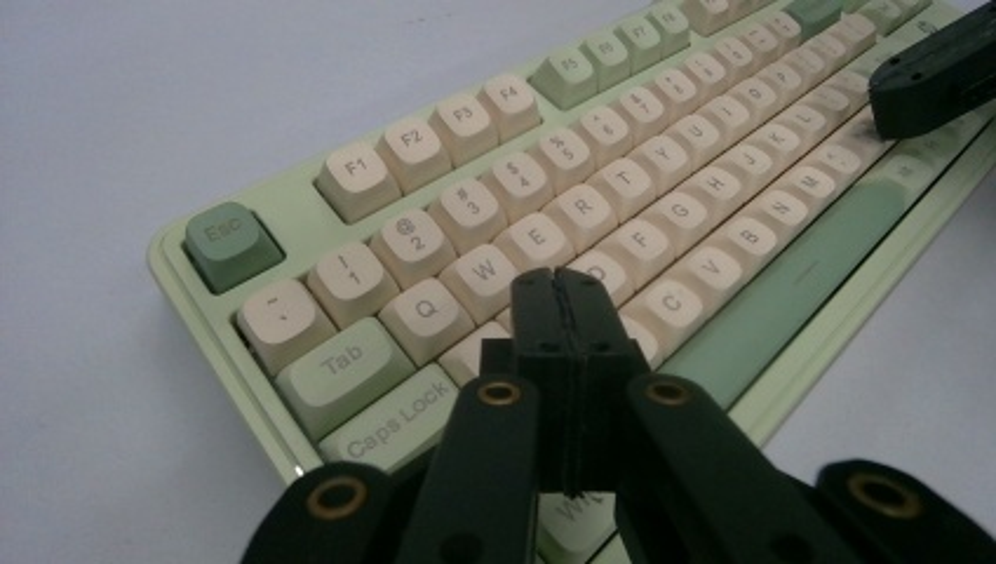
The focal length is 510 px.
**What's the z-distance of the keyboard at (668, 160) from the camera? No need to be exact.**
6 inches

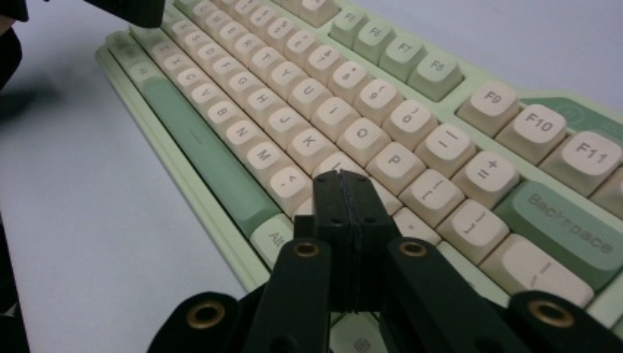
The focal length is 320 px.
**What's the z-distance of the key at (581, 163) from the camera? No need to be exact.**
4 inches

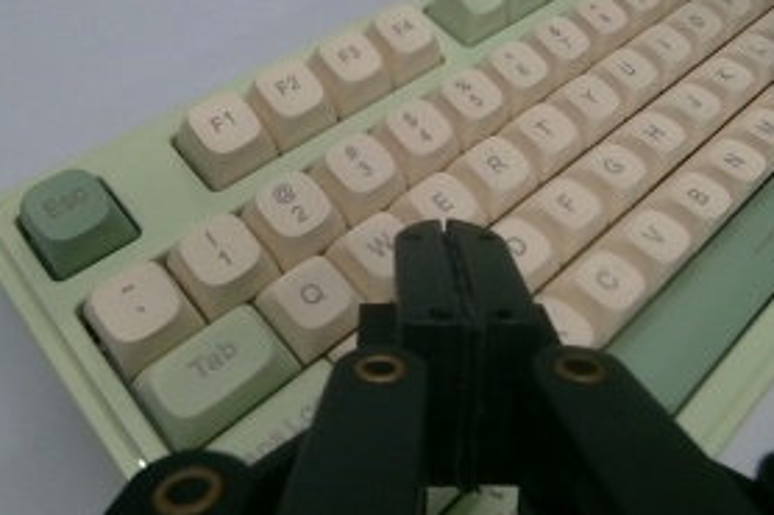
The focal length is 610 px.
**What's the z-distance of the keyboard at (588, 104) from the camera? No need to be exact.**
6 inches

